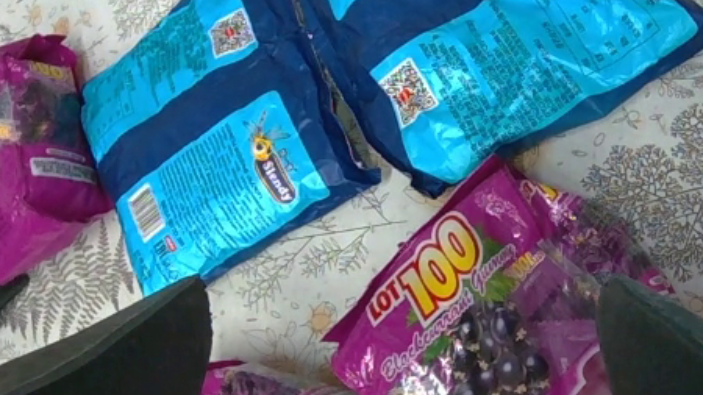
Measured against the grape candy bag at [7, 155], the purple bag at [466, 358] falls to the right in the image.
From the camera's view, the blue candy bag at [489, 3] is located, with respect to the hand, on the right.
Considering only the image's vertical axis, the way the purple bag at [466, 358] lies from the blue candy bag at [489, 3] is down.
